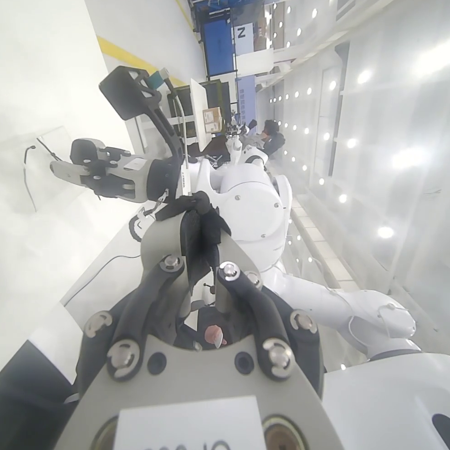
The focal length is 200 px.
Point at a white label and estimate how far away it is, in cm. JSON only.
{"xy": [222, 429], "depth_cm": 4.8}
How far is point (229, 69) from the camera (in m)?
5.015
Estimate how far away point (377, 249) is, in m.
4.558
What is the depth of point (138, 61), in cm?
204.5
